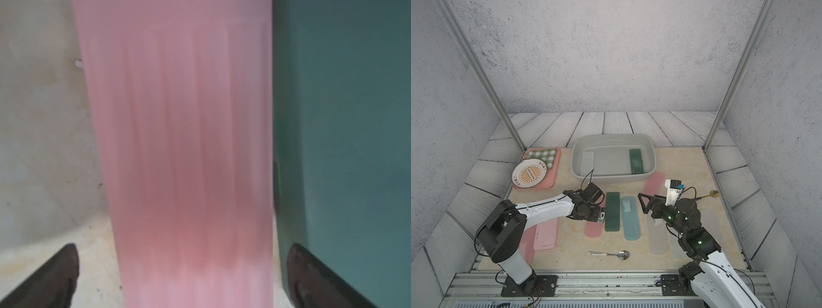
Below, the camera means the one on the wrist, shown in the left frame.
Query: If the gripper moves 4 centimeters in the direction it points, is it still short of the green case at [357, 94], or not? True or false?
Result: False
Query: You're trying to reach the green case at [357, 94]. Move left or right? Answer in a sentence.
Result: In the photo, the green case at [357, 94] is found to the right of the gripper.
